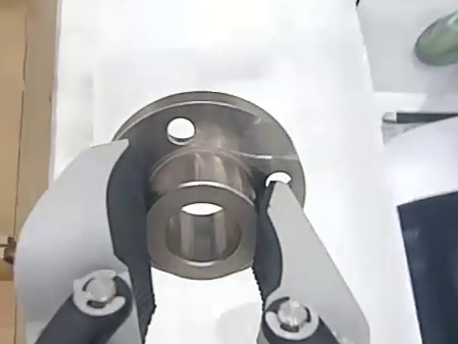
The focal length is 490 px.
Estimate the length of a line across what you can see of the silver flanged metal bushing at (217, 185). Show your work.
Physical size ≈ 5.0 cm
Opposite edges: (189, 92), (243, 269)
Size in the image = √((243 − 189)² + (269 − 92)²) = 185 px
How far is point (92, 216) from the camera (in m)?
0.093
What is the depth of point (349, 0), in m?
0.471
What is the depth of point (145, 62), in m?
0.468
